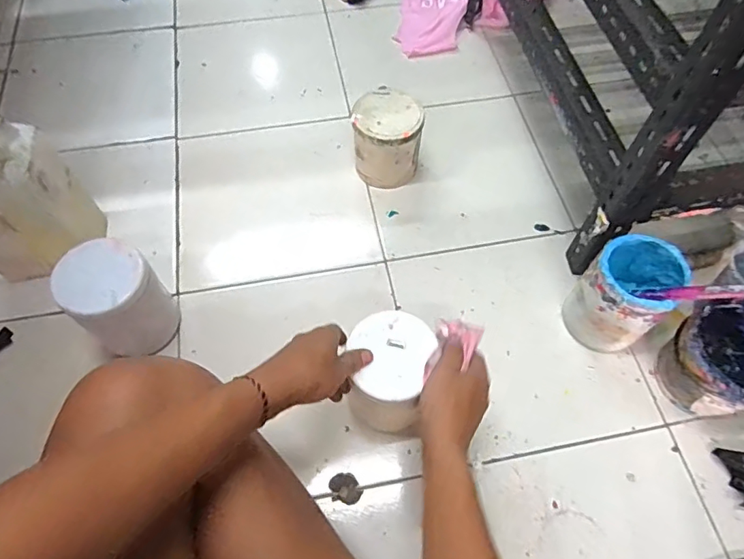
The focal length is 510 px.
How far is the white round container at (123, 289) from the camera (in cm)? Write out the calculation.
Edges: (68, 251), (168, 343)
Real span ≈ 16.7 cm
Apparent span = √((168 − 68)² + (343 − 251)²) = 136 px
Distance from the camera = focal length × real span / apparent span = 510 × 16.7 / 136 = 62.6 cm
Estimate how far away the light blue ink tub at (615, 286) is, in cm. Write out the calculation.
Edges: (667, 241), (584, 346)
Real span ≈ 16.9 cm
Apparent span = √((667 − 584)² + (346 − 241)²) = 134 px
Distance from the camera = focal length × real span / apparent span = 510 × 16.9 / 134 = 64.3 cm
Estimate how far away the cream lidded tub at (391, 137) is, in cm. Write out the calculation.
Edges: (383, 86), (383, 189)
Real span ≈ 15.9 cm
Apparent span = 189 − 86 = 103 px
Distance from the camera = focal length × real span / apparent span = 510 × 15.9 / 103 = 78.7 cm
